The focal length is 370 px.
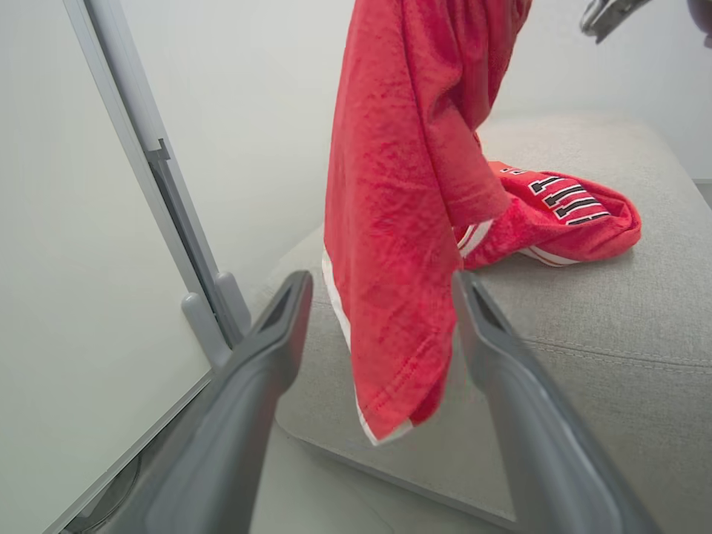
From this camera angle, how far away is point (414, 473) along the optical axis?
1.354ft

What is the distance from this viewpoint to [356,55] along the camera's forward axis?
0.567ft

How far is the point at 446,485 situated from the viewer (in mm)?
394

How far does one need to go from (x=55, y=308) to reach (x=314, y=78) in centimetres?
72.7

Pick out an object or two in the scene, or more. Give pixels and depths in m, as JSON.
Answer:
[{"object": "pale partition panel", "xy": [30, 222], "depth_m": 0.479}, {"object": "seat", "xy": [660, 311], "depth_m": 0.263}]

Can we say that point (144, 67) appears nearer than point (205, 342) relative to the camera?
Yes

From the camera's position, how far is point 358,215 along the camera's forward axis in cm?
18.0

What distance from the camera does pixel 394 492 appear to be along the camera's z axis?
0.54 metres

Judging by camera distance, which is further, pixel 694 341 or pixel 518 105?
pixel 518 105

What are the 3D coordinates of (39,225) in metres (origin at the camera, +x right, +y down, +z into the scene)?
(-0.403, -0.054, 0.488)

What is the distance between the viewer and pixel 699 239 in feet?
1.05

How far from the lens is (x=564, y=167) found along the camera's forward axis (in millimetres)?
528

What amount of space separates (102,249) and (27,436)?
261 millimetres

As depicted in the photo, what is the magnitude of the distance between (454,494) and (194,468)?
42.3 cm

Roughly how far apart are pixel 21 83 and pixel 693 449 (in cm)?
77.1

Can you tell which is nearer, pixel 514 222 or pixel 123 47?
pixel 514 222

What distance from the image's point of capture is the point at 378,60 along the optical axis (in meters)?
0.17

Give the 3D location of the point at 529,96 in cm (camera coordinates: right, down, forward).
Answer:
(54.8, -54.3, 107.4)
